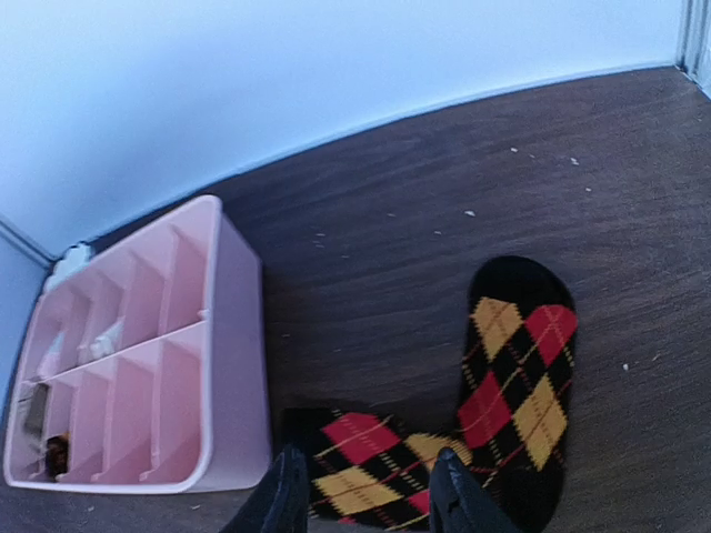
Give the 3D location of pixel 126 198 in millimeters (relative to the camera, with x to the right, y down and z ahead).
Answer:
(-378, -106, 519)

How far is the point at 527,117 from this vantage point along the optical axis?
1.136 ft

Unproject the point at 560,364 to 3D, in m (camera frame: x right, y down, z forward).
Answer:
(0.127, 0.064, 0.212)

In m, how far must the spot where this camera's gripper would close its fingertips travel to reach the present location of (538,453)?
0.14

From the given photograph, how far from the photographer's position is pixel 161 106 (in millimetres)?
399

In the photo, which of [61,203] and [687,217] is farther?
[61,203]

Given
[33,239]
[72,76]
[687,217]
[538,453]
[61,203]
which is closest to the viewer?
[538,453]

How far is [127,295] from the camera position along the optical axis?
307 millimetres

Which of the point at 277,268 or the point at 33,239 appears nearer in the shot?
the point at 277,268

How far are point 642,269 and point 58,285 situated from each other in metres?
0.58

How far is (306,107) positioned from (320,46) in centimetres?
8.1

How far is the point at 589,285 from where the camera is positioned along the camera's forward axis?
0.24 meters

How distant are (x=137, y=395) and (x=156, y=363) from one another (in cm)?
3.5

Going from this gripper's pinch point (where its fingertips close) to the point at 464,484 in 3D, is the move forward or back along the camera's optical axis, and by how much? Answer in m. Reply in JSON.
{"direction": "back", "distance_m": 0.023}

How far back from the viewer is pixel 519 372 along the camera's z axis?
0.22 meters

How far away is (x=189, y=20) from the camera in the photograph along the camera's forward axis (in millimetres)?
318

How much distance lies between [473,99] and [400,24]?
11.9cm

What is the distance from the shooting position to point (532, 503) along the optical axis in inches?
6.48

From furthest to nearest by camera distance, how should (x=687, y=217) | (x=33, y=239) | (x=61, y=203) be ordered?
1. (x=33, y=239)
2. (x=61, y=203)
3. (x=687, y=217)

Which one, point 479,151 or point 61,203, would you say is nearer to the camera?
point 479,151

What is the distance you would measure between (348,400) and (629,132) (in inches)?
14.06

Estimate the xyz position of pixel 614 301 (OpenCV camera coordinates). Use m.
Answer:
(0.178, 0.026, 0.222)

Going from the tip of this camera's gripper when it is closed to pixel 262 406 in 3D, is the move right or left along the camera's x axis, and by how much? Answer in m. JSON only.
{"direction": "left", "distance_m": 0.075}

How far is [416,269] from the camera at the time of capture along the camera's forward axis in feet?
0.97

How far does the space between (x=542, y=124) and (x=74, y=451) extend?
1.756ft

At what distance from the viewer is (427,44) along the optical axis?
35.8cm

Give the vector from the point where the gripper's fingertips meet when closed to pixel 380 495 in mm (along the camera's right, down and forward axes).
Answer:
(10, 91, 114)
